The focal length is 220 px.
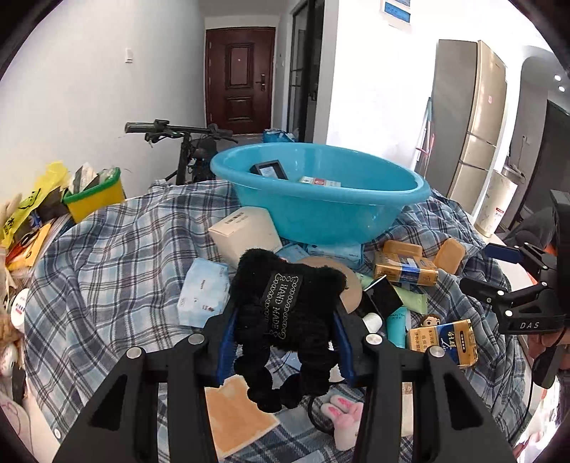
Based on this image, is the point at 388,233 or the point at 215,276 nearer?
the point at 215,276

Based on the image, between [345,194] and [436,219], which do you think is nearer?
[345,194]

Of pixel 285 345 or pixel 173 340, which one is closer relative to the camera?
pixel 285 345

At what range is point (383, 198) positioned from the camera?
0.631 feet

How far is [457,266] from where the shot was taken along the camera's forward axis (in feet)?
0.851

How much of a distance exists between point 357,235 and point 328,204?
7.4cm

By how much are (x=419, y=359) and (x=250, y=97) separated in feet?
13.886

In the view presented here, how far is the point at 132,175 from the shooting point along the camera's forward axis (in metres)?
0.994

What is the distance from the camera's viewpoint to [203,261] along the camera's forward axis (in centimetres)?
24.3

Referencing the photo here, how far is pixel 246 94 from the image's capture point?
3255 millimetres

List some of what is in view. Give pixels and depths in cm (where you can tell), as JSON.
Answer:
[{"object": "bicycle", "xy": [185, 142], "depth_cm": 66.9}, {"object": "blue plastic basin", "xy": [320, 199]}, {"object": "black framed box", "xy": [269, 170], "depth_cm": 42.0}, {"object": "red-and-white pack", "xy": [319, 181]}, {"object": "beige carton", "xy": [245, 235], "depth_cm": 23.9}, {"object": "black fuzzy scrunchie", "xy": [288, 306], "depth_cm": 9.6}]

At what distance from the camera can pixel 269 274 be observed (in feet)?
0.353

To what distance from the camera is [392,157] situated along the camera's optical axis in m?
1.639

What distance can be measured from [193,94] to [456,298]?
331.4 centimetres

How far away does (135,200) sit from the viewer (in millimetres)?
380

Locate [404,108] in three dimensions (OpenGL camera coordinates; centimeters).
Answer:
(97.8, 107.1, -134.7)

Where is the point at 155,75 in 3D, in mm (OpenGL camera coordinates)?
(-951, 1219, -1054)

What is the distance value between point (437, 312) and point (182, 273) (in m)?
0.329
